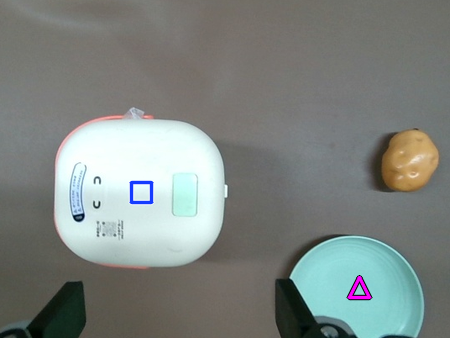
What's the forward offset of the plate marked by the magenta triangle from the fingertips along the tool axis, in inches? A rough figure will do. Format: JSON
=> {"value_in": 12}
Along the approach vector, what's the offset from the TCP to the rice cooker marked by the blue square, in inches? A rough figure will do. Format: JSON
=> {"value_in": 7}
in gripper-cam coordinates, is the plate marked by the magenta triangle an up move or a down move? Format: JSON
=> {"value": "down"}
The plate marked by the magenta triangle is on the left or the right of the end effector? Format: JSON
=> {"value": "right"}
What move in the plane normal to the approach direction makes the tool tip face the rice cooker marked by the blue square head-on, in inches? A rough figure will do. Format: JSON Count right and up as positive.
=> {"right_in": -2, "up_in": 0}
